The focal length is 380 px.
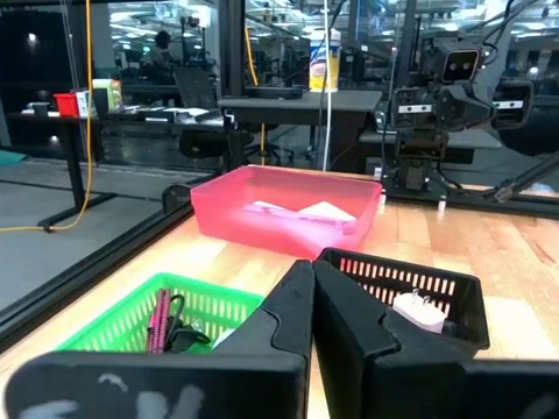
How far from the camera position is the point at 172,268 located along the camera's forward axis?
1.554 feet

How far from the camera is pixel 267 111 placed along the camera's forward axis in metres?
1.11

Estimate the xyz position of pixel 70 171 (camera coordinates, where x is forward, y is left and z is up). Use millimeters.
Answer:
(2759, 1569, 284)

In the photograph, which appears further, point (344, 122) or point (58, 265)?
point (58, 265)

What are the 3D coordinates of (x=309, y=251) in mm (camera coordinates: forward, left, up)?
(502, -39, -56)

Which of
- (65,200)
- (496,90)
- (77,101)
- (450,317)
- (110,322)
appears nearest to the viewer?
(110,322)

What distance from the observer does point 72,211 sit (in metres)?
2.82

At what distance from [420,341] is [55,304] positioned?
1.361 ft

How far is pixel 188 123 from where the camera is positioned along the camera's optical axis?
81.07 inches

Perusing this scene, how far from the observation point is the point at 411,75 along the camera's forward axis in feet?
2.04

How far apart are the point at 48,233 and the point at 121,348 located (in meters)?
2.64

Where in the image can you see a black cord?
[189,339]

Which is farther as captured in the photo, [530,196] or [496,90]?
[530,196]

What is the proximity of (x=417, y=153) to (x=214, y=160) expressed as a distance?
3.10 m

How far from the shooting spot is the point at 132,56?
11.654ft

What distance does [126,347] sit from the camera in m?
0.31

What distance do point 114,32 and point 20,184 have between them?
5.620 ft

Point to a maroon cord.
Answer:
(162, 322)

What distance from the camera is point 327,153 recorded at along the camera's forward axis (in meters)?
1.10
